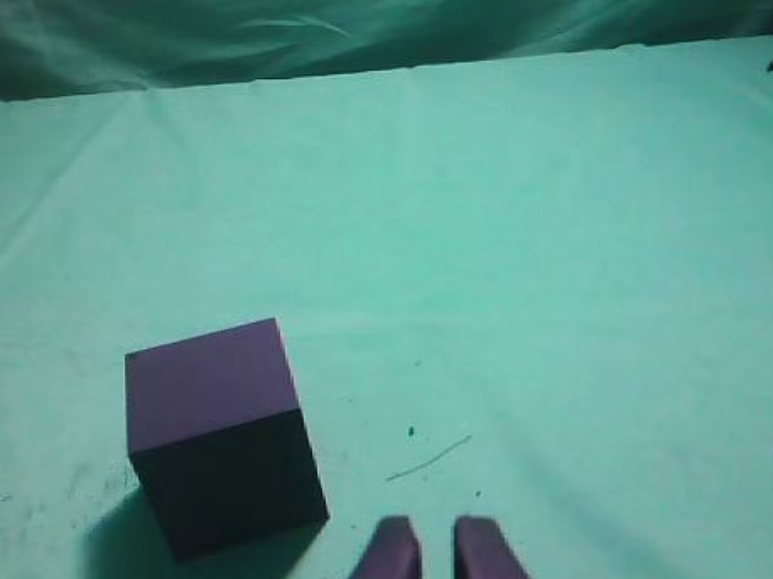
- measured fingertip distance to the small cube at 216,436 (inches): 5.9
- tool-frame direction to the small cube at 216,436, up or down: down
